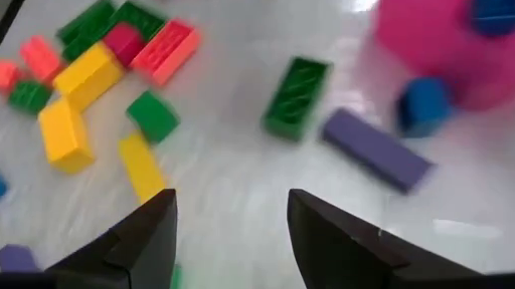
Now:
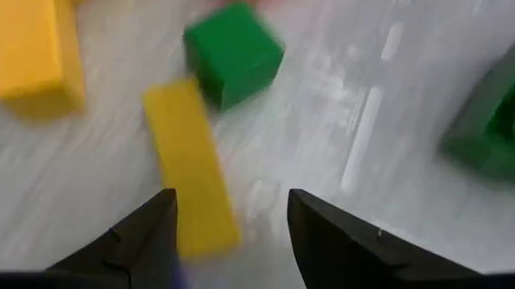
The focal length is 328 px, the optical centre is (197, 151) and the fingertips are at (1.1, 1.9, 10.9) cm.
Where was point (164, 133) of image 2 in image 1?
[130, 164]
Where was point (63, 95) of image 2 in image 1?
[81, 156]
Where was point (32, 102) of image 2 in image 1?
[69, 162]
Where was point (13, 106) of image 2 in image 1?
[62, 167]
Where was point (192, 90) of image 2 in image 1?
[138, 139]
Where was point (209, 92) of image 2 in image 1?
[146, 137]
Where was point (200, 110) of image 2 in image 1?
[144, 147]
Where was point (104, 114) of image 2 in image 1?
[102, 161]
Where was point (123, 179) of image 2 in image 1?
[116, 192]
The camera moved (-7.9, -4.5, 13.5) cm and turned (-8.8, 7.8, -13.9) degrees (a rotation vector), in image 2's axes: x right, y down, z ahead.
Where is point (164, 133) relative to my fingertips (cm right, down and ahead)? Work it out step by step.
In image 1: (130, 164)
Lens distortion: small
Corrected for the turn = (130, 164) rotated by (8.8, -7.8, 13.9) degrees = (86, 90)
Disparity in x = 86 − 164 = -78 px
Pixels from centre = 86 − 197 = -111 px
Depth = (focal length × move right − pixels from centre × move ahead) / disparity = (328 × (-7.9) − (-111) × 13.5) / (-78) = (-2591.2 − (-1498.5)) / (-78) = -1092.7 / (-78) = 14.0 cm
Right of the camera = (x − centre x) × depth / focal length = (164 − 197) × 14.0 / 328 = -1.4 cm
Down from the camera = (y − centre y) × depth / focal length = (133 − 151) × 14.0 / 328 = -0.8 cm
From the fingertips = (right, down, depth) − fingertips = (-1.4, -0.8, 14.0) − (1.1, 1.9, 10.9) = (-2.5, -2.7, 3.1) cm
If I closed now, would that point be between the fingertips? no
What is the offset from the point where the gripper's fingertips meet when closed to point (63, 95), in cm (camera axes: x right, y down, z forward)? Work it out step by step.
In image 1: (81, 156)
Lens distortion: small
Corrected for the turn = (81, 156) rotated by (8.8, -7.8, 13.9) degrees = (35, 68)
Disparity in x = 35 − 63 = -28 px
Pixels from centre = 35 − 197 = -162 px
Depth = (focal length × move right − pixels from centre × move ahead) / disparity = (328 × (-7.9) − (-162) × 13.5) / (-28) = (-2591.2 − (-2187)) / (-28) = -404.2 / (-28) = 14.4 cm
Right of the camera = (x − centre x) × depth / focal length = (63 − 197) × 14.4 / 328 = -5.9 cm
Down from the camera = (y − centre y) × depth / focal length = (95 − 151) × 14.4 / 328 = -2.5 cm
From the fingertips = (right, down, depth) − fingertips = (-5.9, -2.5, 14.4) − (1.1, 1.9, 10.9) = (-7.0, -4.4, 3.5) cm
If I closed now, would that point be between the fingertips? no
